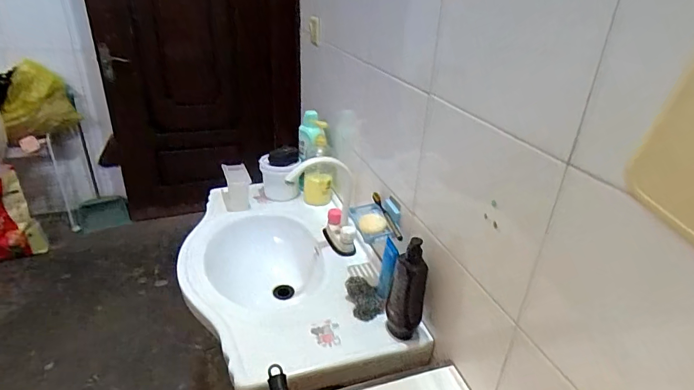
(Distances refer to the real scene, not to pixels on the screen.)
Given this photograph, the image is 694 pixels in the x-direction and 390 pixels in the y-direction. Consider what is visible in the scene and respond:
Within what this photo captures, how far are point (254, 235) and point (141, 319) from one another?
1033mm

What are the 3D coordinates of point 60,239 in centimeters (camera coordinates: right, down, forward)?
(-160.9, 25.0, 236.9)

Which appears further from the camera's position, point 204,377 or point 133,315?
point 133,315

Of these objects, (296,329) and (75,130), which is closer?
(296,329)

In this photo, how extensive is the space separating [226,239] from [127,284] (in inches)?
45.47

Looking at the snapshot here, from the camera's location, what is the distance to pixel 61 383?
5.113ft

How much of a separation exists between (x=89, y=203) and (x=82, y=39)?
0.921 m

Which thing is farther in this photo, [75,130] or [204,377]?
[75,130]

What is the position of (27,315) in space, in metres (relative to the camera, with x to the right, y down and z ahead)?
(-1.390, 0.522, 1.831)

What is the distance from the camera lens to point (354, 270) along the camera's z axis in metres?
1.077

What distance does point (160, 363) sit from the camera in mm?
1687

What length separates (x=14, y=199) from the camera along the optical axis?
6.714 ft

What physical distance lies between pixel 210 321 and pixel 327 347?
0.837 feet

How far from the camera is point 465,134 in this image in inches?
31.99

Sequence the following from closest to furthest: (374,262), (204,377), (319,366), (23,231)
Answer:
(319,366)
(374,262)
(204,377)
(23,231)

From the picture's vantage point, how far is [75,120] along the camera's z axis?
2222 mm

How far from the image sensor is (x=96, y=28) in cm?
204.3

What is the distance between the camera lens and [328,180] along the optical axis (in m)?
1.356

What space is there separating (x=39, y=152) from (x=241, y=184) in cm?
154.9

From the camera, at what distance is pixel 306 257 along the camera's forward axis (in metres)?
1.194

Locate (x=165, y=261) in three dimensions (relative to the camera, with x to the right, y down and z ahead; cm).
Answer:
(-96.6, 35.5, 224.9)

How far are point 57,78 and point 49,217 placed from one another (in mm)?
775

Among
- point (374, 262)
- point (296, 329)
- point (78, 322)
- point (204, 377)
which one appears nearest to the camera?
point (296, 329)
